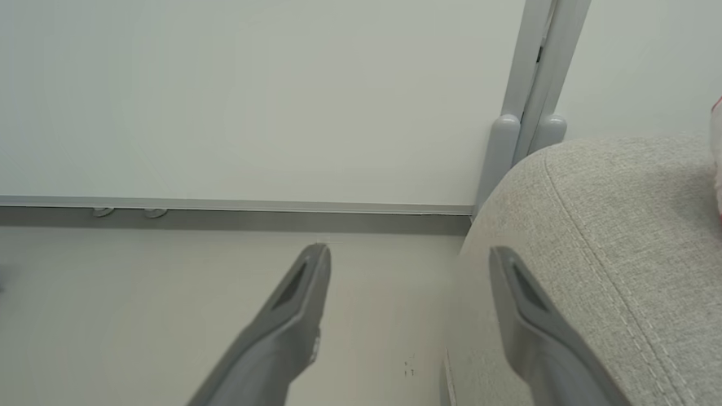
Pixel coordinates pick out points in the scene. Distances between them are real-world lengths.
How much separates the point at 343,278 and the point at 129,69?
0.396m

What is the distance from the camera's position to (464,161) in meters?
0.590

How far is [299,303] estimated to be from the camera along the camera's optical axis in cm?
8.9

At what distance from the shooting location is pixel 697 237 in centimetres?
18.1

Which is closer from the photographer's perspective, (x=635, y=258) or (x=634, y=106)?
(x=635, y=258)

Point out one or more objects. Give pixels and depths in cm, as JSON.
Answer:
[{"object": "large upholstered fabric seat", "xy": [688, 339], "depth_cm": 14.9}]

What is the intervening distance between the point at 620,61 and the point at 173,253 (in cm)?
70.9

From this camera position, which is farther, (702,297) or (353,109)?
(353,109)

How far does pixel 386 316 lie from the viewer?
0.556m

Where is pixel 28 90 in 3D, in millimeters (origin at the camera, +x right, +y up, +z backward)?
(-433, 147, -549)

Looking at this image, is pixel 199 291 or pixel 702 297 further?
pixel 199 291

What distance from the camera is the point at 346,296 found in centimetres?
58.6

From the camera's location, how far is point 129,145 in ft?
1.946

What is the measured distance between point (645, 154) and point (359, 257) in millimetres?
460

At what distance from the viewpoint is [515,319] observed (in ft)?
0.266

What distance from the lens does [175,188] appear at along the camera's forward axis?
0.635 meters

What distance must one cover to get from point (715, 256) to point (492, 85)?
0.396 meters

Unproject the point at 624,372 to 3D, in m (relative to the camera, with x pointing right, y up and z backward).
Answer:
(0.112, -0.072, -0.156)
